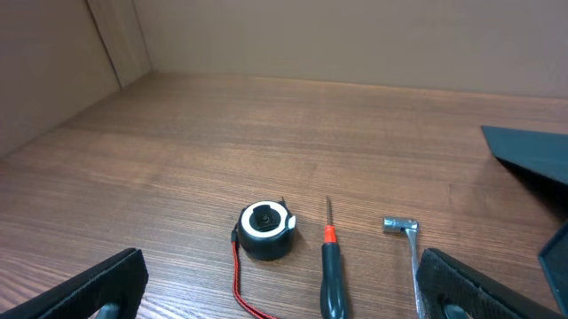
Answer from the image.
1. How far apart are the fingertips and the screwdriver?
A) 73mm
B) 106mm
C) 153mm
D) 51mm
C)
